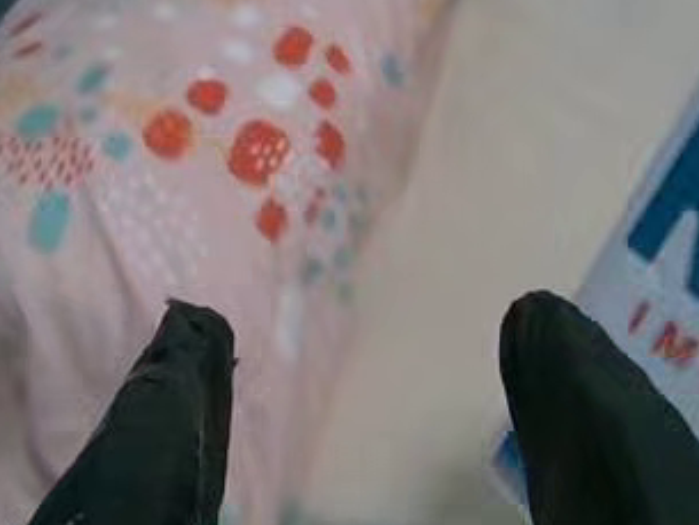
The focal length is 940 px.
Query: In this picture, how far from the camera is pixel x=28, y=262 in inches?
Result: 19.4
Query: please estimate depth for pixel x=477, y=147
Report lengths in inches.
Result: 26.8
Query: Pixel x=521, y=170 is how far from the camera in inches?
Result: 25.7
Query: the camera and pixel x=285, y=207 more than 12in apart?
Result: Yes.
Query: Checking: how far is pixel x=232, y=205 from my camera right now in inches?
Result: 20.6
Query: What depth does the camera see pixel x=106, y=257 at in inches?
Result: 19.4
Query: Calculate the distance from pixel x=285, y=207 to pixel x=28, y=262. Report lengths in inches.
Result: 5.7
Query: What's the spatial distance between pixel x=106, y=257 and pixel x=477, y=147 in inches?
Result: 11.8
